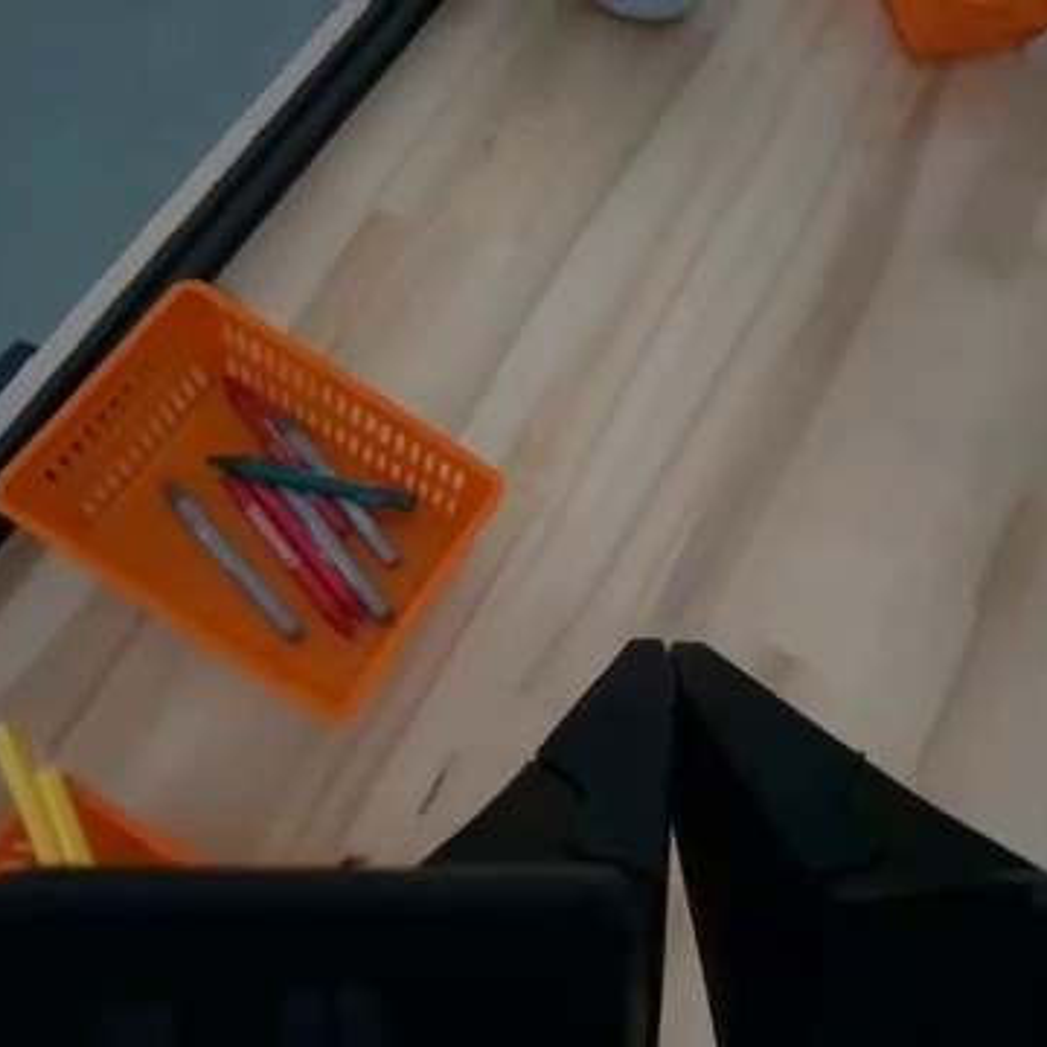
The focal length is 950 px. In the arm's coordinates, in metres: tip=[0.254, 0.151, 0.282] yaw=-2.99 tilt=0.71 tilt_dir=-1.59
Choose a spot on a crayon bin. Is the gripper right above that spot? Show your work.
Crayon bin: at (146, 420)
Going straight down, the gripper lands at: (523, 828)
Error right in the image ≈ -0.161 m
Error up in the image ≈ 0.158 m
Image right, in the arm's axes = (cos(yaw), sin(yaw)) = (cos(-2.99), sin(-2.99)) = (-0.989, -0.151)
Image up, in the arm's axes = (-sin(yaw), cos(yaw)) = (0.151, -0.989)
Move = error right × image right + error up × image up = -0.161 × (-0.989, -0.151) + 0.158 × (0.151, -0.989) = (0.183, -0.132) m
New position = tip + move = (0.254, 0.151) + (0.183, -0.132) = (0.437, 0.019) m
Length of the move = √(0.183² + (-0.132)²) = 0.226 m
Lined up (within 0.02 m)? 0.226 ≥ 0.02, so no
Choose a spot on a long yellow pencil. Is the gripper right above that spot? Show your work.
Long yellow pencil: at (4, 740)
Going straight down, the gripper lands at: (523, 828)
Error right in the image ≈ -0.170 m
Error up in the image ≈ 0.022 m
Image right, in the arm's axes = (cos(yaw), sin(yaw)) = (cos(-2.99), sin(-2.99)) = (-0.989, -0.151)
Image up, in the arm's axes = (-sin(yaw), cos(yaw)) = (0.151, -0.989)
Move = error right × image right + error up × image up = -0.170 × (-0.989, -0.151) + 0.022 × (0.151, -0.989) = (0.171, 0.004) m
New position = tip + move = (0.254, 0.151) + (0.171, 0.004) = (0.425, 0.155) m
Length of the move = √(0.171² + 0.004²) = 0.171 m
Lined up (within 0.02 m)? 0.171 ≥ 0.02, so no
